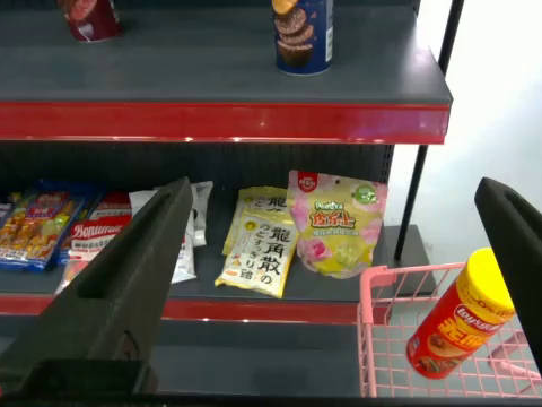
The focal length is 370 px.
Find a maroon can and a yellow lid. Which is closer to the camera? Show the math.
Maroon can: pixel (97, 28), depth: about 49.3 cm
Yellow lid: pixel (487, 282), depth: about 36.3 cm
Comparison: 36.3 < 49.3
Answer: yellow lid
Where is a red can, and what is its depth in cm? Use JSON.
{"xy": [474, 309], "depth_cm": 37.7}
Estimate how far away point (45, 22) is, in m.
0.584
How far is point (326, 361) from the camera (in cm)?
99.2
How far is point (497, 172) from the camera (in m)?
1.786
